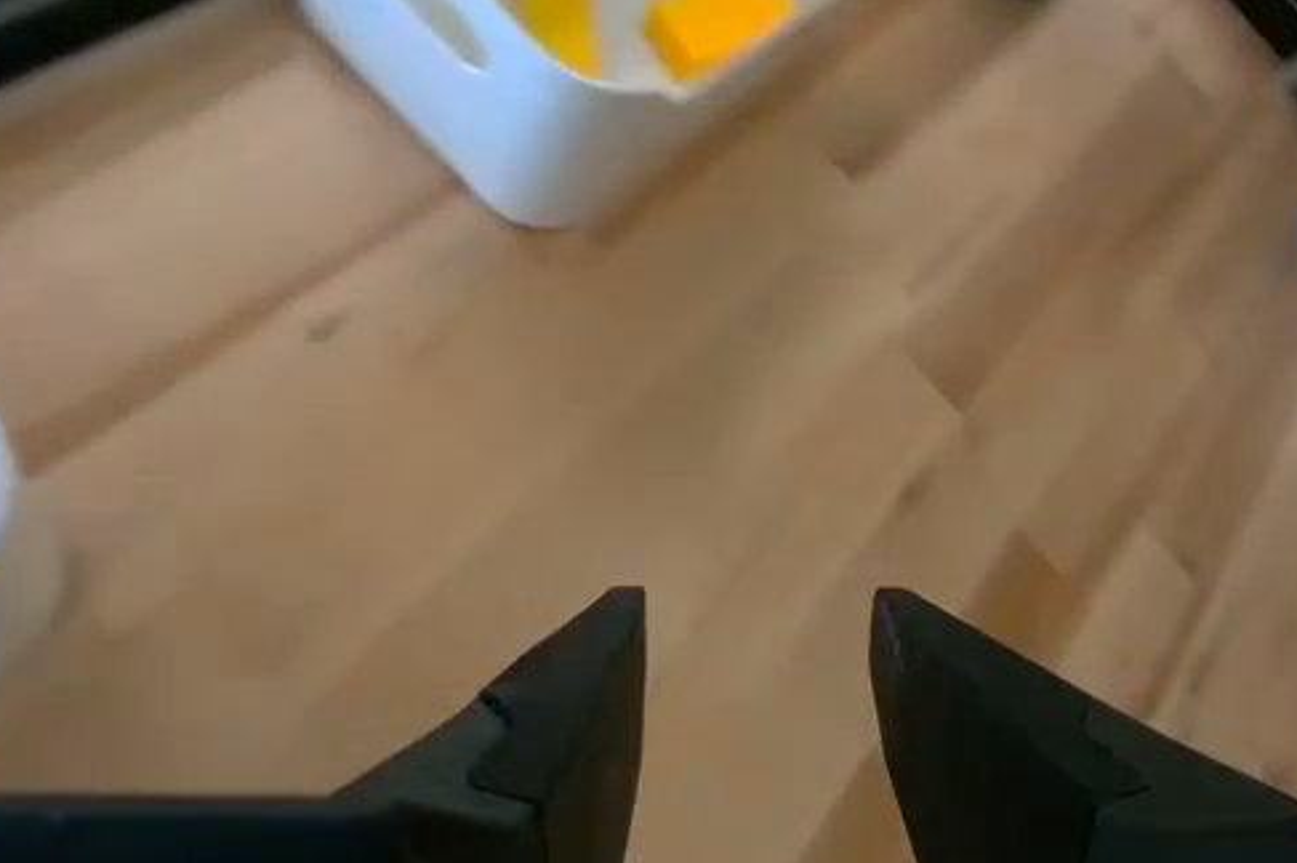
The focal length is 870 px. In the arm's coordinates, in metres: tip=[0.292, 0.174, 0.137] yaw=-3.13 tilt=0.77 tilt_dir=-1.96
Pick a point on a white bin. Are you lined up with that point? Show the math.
White bin: at (555, 139)
Where the gripper would land if lowered vertically: (538, 723)
Offset right in the picture: about -0.015 m
Offset up in the picture: about 0.155 m
Picture right, in the arm's axes = (cos(yaw), sin(yaw)) = (cos(-3.13), sin(-3.13)) = (-1.000, -0.012)
Picture up, in the arm's axes = (-sin(yaw), cos(yaw)) = (0.012, -1.000)
Move = offset right * picture right + offset up * picture up = -0.015 * (-1.000, -0.012) + 0.155 * (0.012, -1.000) = (0.017, -0.155) m
New position = tip + move = (0.292, 0.174) + (0.017, -0.155) = (0.309, 0.019) m
Length of the move = sqrt(0.017^2 + (-0.155)^2) = 0.156 m
Lined up (within 0.02 m)? 0.156 >= 0.02, so no
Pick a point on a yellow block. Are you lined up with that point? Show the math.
Yellow block: at (691, 49)
Where the gripper would land if lowered vertically: (538, 723)
Offset right in the picture: about 0.038 m
Offset up in the picture: about 0.242 m
Picture right, in the arm's axes = (cos(yaw), sin(yaw)) = (cos(-3.13), sin(-3.13)) = (-1.000, -0.012)
Picture up, in the arm's axes = (-sin(yaw), cos(yaw)) = (0.012, -1.000)
Move = offset right * picture right + offset up * picture up = 0.038 * (-1.000, -0.012) + 0.242 * (0.012, -1.000) = (-0.035, -0.242) m
New position = tip + move = (0.292, 0.174) + (-0.035, -0.242) = (0.257, -0.068) m
Length of the move = sqrt((-0.035)^2 + (-0.242)^2) = 0.245 m
Lined up (within 0.02 m)? 0.245 >= 0.02, so no
